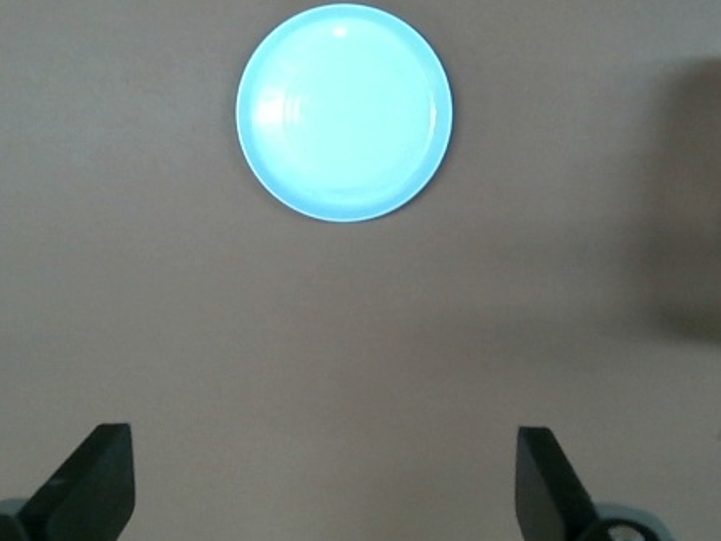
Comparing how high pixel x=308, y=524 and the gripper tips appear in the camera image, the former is lower.
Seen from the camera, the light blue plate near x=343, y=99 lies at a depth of 0.573 m.
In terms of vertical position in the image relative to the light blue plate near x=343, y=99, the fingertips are further down.
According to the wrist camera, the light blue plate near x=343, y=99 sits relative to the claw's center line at 0.129 m up.
